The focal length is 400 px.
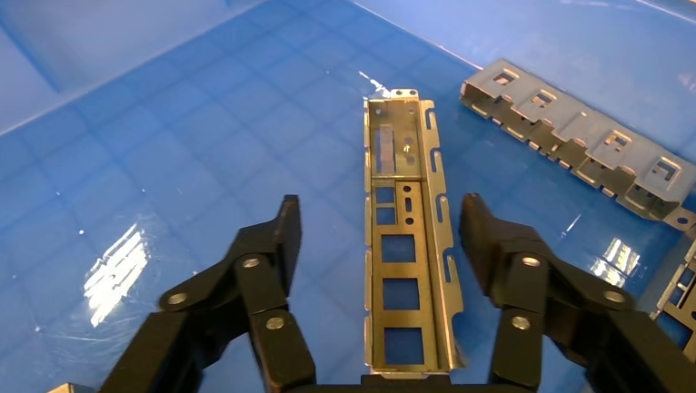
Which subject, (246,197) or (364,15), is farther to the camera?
(364,15)

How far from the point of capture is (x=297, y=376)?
8.0 cm

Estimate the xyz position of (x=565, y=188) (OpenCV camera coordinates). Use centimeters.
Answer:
(11.8, -0.4, 21.1)

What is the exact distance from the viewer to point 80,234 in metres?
0.219

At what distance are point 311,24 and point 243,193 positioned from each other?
0.160 metres

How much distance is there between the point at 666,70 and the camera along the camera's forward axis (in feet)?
0.597

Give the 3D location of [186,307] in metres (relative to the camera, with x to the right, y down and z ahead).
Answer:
(-0.042, 0.029, 0.104)

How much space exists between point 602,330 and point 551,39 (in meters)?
0.176

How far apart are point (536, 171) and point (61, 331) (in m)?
0.256

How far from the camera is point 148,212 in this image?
0.224 meters

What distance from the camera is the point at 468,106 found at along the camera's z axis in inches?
9.61

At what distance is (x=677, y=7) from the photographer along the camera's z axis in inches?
6.67

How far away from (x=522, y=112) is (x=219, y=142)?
0.181 m

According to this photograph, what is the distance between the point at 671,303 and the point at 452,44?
19.7 centimetres

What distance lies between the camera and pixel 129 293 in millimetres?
198

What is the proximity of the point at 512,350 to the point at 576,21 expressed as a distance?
0.623ft

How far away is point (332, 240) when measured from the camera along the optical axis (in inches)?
8.11

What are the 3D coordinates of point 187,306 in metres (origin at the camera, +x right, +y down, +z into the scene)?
(-0.042, 0.029, 0.104)

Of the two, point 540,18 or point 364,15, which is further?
point 364,15

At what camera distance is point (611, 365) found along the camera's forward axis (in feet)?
0.310
